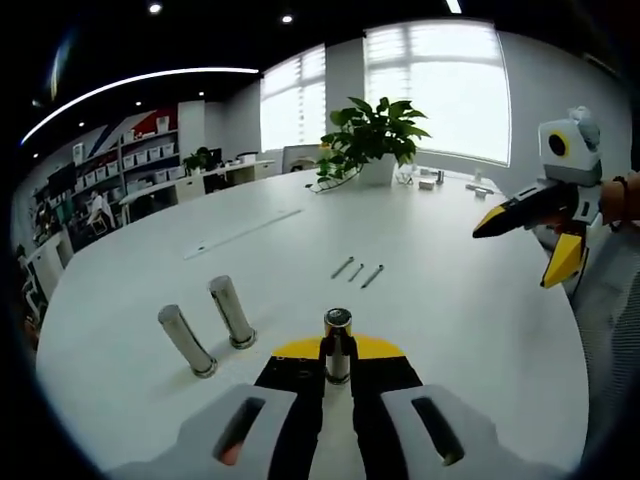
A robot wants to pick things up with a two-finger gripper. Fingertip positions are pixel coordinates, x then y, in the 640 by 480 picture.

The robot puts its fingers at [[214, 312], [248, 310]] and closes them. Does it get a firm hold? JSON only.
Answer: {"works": true}

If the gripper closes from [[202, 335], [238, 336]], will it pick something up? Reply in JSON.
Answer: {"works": false, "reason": "misses"}

